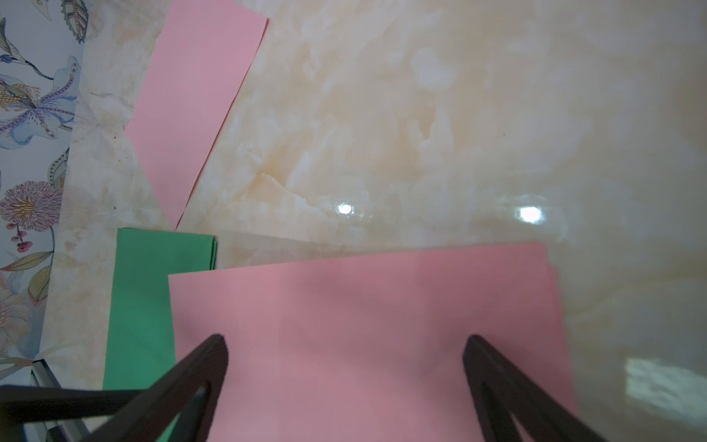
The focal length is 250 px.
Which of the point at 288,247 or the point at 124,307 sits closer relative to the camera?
the point at 288,247

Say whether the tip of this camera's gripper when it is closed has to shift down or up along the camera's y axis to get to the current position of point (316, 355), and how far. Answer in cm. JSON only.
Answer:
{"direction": "down", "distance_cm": 2.1}

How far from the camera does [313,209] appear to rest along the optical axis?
0.146 m

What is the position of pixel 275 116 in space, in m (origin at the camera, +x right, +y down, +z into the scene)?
(-0.048, -0.062, 0.171)

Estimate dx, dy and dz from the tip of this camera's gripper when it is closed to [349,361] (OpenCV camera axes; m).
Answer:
(0.001, 0.018, 0.027)

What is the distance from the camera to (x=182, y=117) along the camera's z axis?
0.242 m

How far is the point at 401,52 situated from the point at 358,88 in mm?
27

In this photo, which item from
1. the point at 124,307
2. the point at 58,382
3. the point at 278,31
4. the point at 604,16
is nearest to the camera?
the point at 604,16

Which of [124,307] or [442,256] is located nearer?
[442,256]

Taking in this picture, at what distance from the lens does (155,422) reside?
0.207 feet

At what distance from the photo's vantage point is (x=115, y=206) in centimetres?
31.4

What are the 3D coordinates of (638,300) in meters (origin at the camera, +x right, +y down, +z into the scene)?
(0.090, 0.025, 0.076)

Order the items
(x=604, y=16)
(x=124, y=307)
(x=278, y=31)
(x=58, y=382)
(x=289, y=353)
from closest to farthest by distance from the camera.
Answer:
(x=604, y=16) < (x=289, y=353) < (x=278, y=31) < (x=124, y=307) < (x=58, y=382)

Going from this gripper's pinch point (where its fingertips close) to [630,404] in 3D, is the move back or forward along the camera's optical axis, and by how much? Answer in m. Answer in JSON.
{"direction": "back", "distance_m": 0.021}

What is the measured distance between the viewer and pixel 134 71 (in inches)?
12.84

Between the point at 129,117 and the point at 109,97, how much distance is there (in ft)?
0.343

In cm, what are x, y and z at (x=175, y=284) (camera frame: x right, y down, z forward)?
(-14.6, 5.8, 21.2)

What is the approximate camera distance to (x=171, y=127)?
0.252m

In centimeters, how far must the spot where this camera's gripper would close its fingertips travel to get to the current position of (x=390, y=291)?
3.2

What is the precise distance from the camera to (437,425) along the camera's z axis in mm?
99

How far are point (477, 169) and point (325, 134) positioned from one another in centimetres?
8.4

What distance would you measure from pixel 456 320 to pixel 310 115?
0.425 ft

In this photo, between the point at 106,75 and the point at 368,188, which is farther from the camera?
the point at 106,75

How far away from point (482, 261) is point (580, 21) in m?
0.089

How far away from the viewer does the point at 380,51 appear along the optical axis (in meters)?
0.132

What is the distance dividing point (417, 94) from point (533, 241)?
0.077 meters

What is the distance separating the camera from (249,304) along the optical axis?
0.537ft
